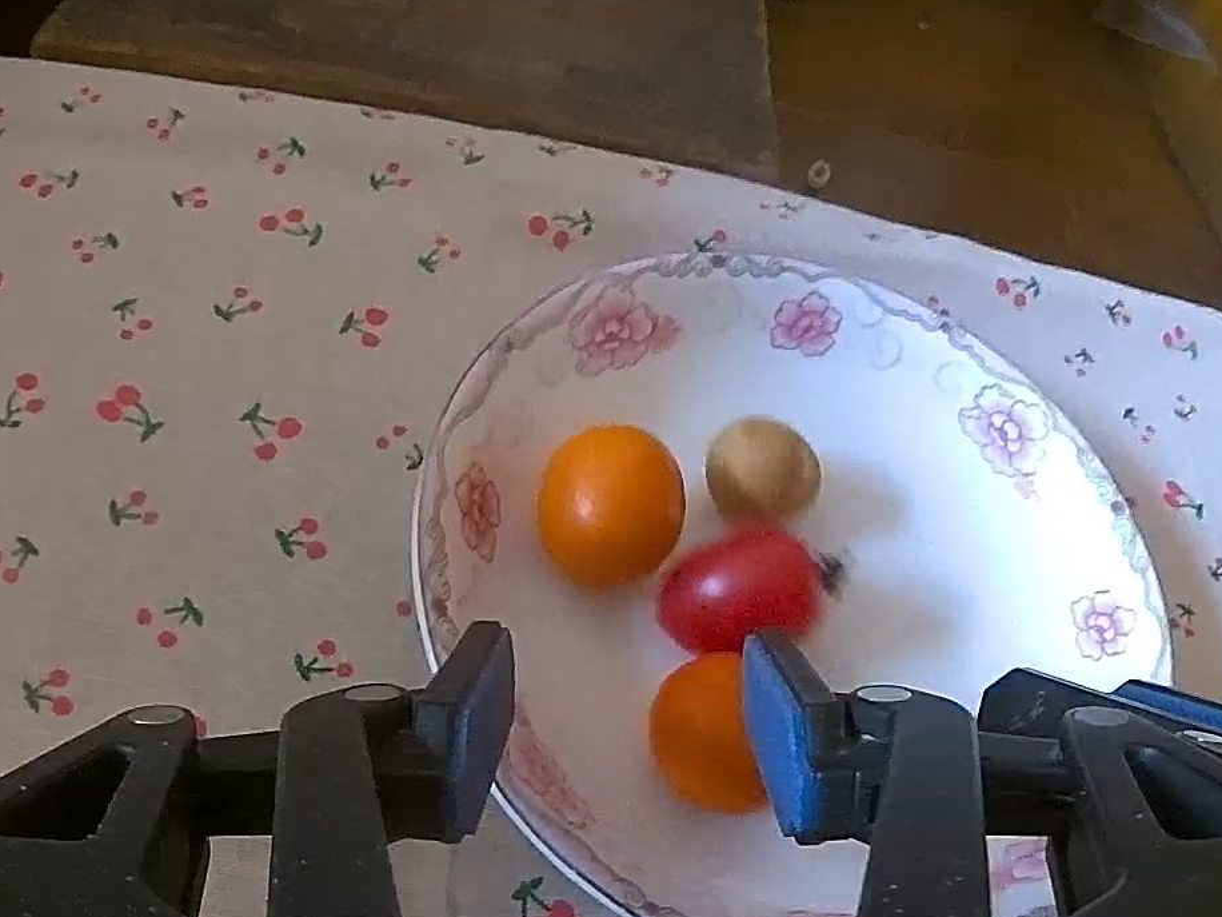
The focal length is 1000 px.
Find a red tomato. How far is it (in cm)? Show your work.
Location: (739, 586)
Endpoints: (657, 615), (820, 564)
Size in the image = √((820 − 657)² + (615 − 564)²) = 171 px
Real size ≈ 3.6 cm
Distance = focal length × real size ÷ size in the image = 1000 × 3.6 ÷ 171 = 21.1 cm
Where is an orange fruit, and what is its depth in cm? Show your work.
Location: (608, 502)
Endpoints: (610, 425), (610, 590)
Size in the image = 590 − 425 = 165 px
Real size ≈ 3.6 cm
Distance = focal length × real size ÷ size in the image = 1000 × 3.6 ÷ 165 = 21.8 cm
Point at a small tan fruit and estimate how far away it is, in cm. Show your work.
Location: (762, 469)
Endpoints: (702, 469), (822, 472)
Size in the image = √((822 − 702)² + (472 − 469)²) = 120 px
Real size ≈ 2.9 cm
Distance = focal length × real size ÷ size in the image = 1000 × 2.9 ÷ 120 = 24.2 cm
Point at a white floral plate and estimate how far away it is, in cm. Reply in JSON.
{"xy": [973, 373], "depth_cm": 26.9}
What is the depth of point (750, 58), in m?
0.383
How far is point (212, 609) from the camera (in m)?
0.201
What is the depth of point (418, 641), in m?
0.211
